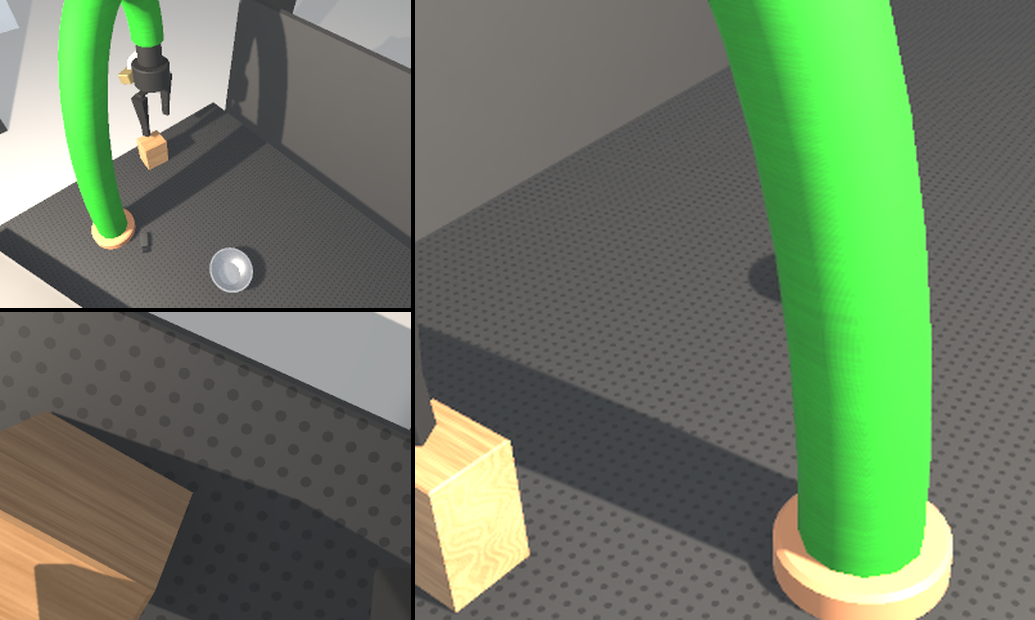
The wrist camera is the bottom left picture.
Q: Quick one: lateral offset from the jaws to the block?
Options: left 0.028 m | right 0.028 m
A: left 0.028 m
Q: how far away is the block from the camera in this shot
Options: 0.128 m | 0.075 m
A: 0.128 m
